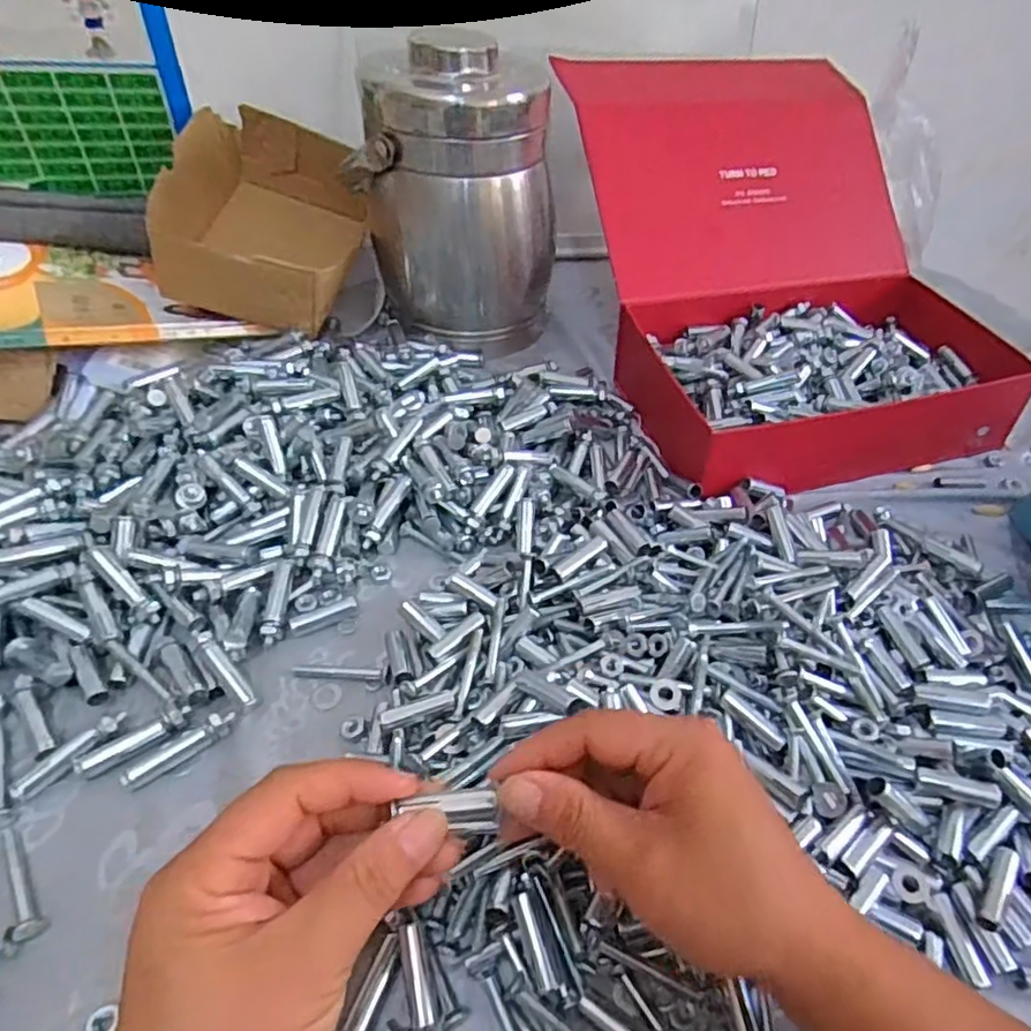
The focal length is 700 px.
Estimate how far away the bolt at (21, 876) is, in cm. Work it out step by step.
Edges: (14, 823), (24, 942)
True size ≈ 5.4 cm
Size in pixels = sqrt((24 - 14)^2 + (942 - 823)^2) = 119 px
Depth = focal length * true size / size in pixels = 700 * 5.4 / 119 = 31.8 cm
